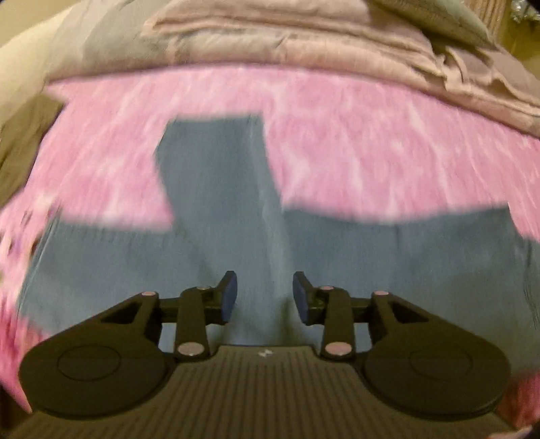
In this picture, how far from the camera is the spot at column 117, row 209?
0.280 m
Straight-line distance, the pink blanket at pixel column 371, row 142 to the rumpled beige quilt at pixel column 304, row 44?
0.287 m
Along the viewing direction, how far away is the spot at column 459, row 271?
0.225 m
Which lies at the greater depth: the pink blanket at pixel column 371, row 142 or the rumpled beige quilt at pixel column 304, row 44?
The rumpled beige quilt
Compare the spot at column 211, row 225 with the spot at column 283, row 423: which one is closer to the camera?
The spot at column 283, row 423
dist the spot at column 211, row 225 to the spot at column 459, row 271?
0.292 m
What's the extra depth of the spot at column 157, row 16 beyond the spot at column 306, row 199?
0.144 m
Taking depth into account, what's the distance between the spot at column 260, row 154 and the spot at column 306, row 199?
0.088 m
